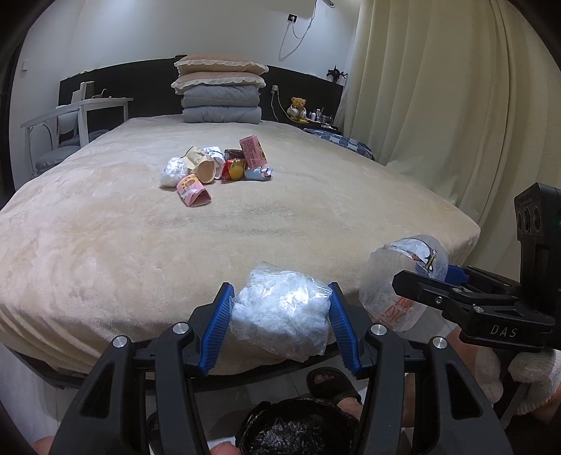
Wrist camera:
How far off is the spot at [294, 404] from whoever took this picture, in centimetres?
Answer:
35.5 cm
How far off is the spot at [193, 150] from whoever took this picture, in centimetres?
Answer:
37.8 cm
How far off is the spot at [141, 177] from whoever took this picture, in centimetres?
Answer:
35.3 cm
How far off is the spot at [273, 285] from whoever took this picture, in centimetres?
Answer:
11.4 cm
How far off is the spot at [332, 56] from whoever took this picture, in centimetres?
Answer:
176.9 cm
